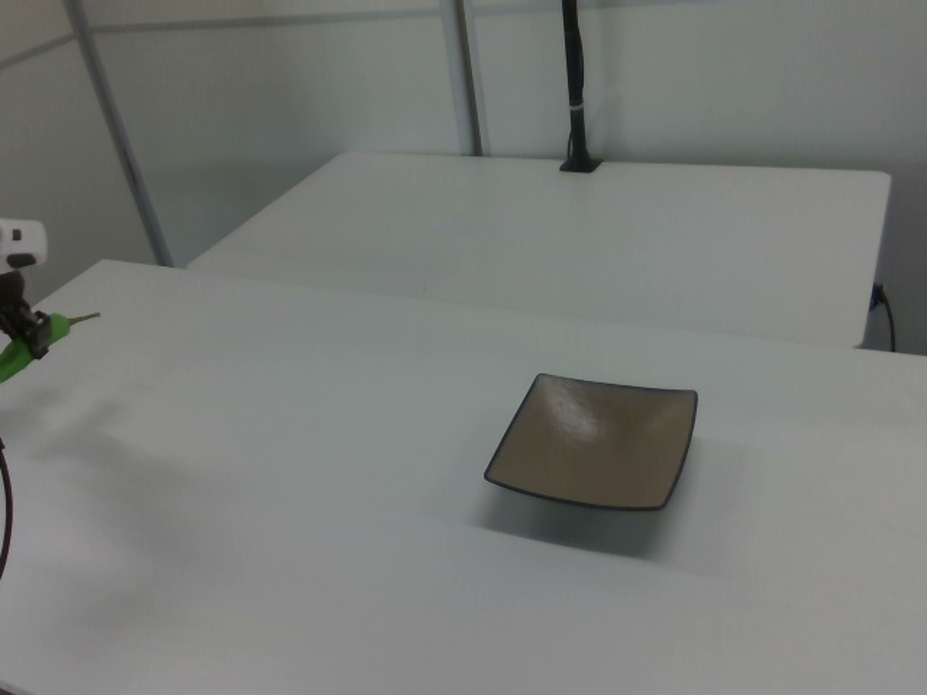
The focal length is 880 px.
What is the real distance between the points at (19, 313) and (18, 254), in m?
0.106
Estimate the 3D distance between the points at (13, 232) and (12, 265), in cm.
4.4
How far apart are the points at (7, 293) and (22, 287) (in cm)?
2.6
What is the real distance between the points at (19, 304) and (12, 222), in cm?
11.3
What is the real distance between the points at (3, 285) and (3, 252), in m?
0.062
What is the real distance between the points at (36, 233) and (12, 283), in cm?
7.7
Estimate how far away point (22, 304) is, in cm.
118.5
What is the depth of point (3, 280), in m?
1.141
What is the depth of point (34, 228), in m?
1.144
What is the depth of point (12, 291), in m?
1.160
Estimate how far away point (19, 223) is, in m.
1.142
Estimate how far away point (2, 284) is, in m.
1.143
